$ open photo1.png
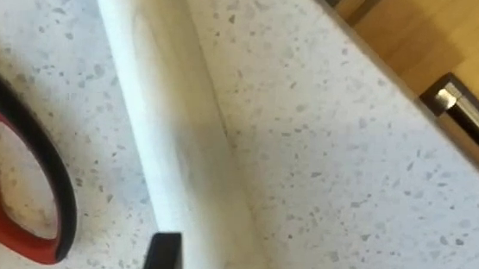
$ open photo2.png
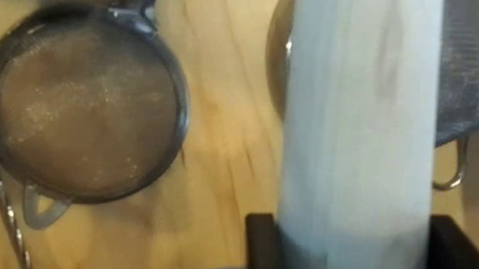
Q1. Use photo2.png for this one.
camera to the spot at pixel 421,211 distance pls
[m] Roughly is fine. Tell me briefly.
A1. Maybe 0.15 m.

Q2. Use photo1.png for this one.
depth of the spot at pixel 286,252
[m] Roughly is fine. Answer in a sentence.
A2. Its depth is about 0.28 m.

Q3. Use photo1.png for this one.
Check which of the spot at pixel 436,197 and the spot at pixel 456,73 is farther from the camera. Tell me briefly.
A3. the spot at pixel 456,73

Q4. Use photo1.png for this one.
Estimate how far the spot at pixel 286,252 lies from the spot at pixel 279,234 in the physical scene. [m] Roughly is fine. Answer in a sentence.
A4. It's about 0.01 m.

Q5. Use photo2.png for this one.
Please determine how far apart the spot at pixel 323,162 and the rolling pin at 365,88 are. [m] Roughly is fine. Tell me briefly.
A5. ~0.02 m

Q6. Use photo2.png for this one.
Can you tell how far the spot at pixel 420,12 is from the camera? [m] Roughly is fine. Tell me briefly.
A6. 0.14 m or so.

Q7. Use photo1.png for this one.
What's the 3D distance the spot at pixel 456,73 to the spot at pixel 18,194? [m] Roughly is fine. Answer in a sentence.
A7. I'd say 0.40 m.

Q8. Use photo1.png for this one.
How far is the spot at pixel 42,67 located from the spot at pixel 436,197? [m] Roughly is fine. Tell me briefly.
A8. About 0.17 m, straight-line.

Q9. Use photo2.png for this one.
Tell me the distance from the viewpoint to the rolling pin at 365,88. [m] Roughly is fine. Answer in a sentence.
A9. That's 0.14 m.

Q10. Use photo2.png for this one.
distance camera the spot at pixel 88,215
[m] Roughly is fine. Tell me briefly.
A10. About 0.25 m.

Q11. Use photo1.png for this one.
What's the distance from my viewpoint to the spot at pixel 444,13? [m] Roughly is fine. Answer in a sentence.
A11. That's 0.53 m.

